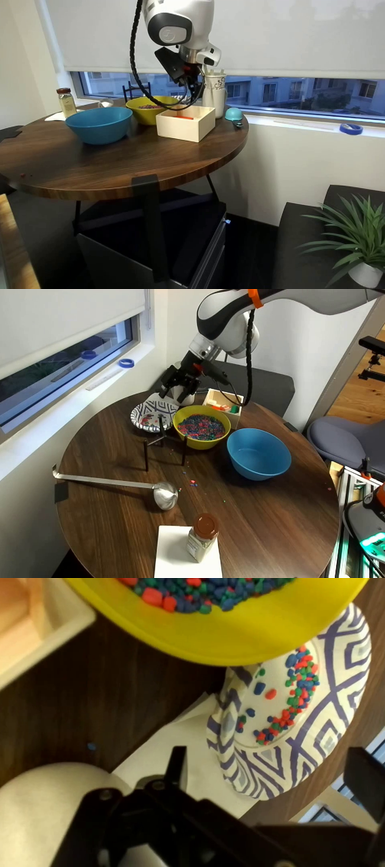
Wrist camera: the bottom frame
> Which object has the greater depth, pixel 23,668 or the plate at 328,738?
the plate at 328,738
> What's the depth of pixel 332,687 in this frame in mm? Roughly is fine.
241 millimeters
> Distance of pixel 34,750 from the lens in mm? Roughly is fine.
164 millimeters
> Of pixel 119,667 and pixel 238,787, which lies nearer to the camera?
pixel 119,667
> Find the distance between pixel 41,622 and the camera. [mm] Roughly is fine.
91 millimeters
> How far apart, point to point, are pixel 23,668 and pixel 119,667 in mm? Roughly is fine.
77 millimeters
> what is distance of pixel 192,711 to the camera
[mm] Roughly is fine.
205 millimeters
